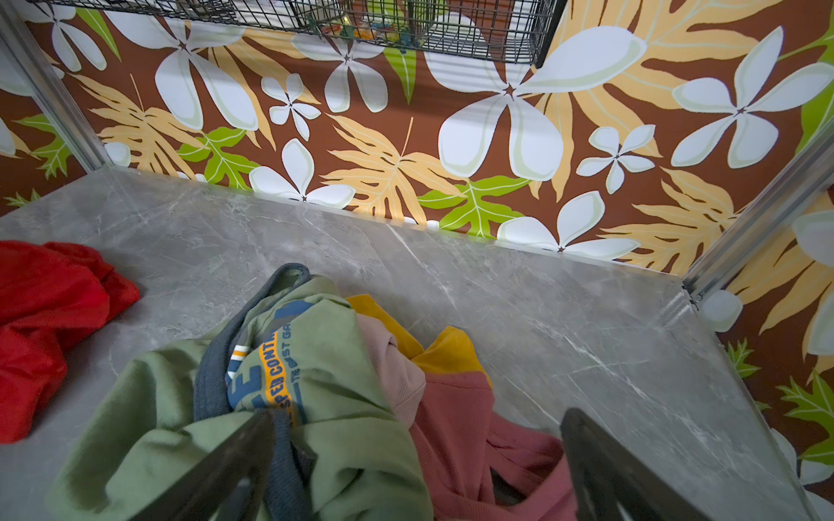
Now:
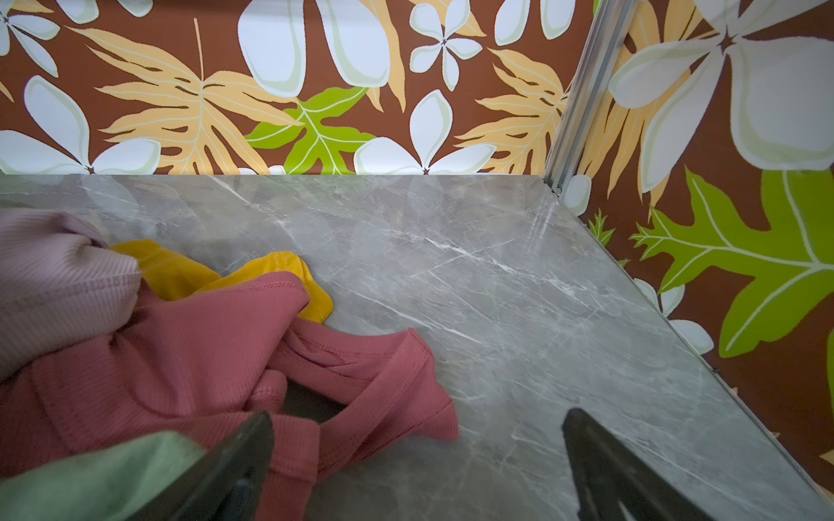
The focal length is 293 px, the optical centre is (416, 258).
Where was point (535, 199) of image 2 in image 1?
[674, 312]
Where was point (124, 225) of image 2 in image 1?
[340, 265]
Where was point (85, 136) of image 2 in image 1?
[309, 177]
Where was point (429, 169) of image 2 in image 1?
[565, 248]
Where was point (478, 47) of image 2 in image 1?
[651, 165]
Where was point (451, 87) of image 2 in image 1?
[611, 191]
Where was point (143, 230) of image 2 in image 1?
[352, 273]
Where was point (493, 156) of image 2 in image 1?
[634, 251]
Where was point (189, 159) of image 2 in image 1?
[371, 204]
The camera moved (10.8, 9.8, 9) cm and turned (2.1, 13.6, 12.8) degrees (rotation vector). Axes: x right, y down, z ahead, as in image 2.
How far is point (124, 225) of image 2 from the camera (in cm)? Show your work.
Match in image 1: (340, 265)
Lens distortion: small
Corrected for the turn = (340, 265) rotated by (-2.1, -13.6, -12.8) degrees = (265, 304)
Parallax in x = 265 - 124 = 141 px
Pixels from centre = 265 - 416 = -151 px
Depth = (focal length × move right - pixels from centre × move ahead) / parallax = (293 × 10.8 - (-151) × 9) / 141 = (3164.4 - (-1359)) / 141 = 4523.4 / 141 = 32.1 cm
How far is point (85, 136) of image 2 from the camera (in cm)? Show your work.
Match in image 1: (309, 177)
Lens distortion: small
Corrected for the turn = (309, 177) rotated by (-2.1, -13.6, -12.8) degrees = (206, 216)
Parallax in x = 206 - 85 = 121 px
Pixels from centre = 206 - 416 = -210 px
Depth = (focal length × move right - pixels from centre × move ahead) / parallax = (293 × 10.8 - (-210) × 9) / 121 = (3164.4 - (-1890)) / 121 = 5054.4 / 121 = 41.8 cm
